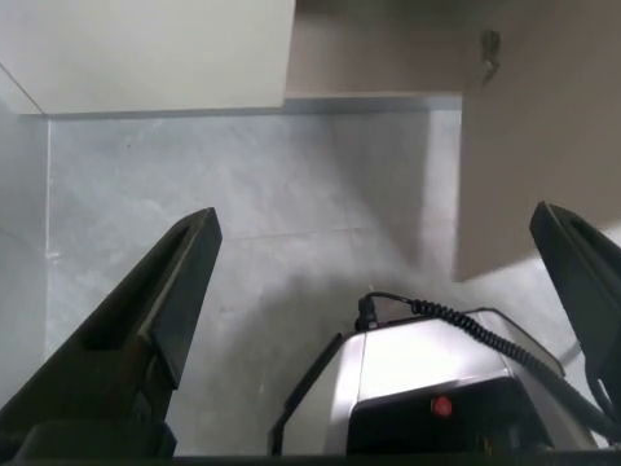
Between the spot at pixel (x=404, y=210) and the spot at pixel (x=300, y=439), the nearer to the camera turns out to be the spot at pixel (x=300, y=439).
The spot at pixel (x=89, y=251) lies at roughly 79.2 centimetres from the camera.
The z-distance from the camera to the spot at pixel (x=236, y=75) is 58.9 centimetres.
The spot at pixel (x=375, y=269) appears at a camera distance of 85.3 centimetres.
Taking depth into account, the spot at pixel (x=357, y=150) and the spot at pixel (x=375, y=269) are 24.5 centimetres apart.
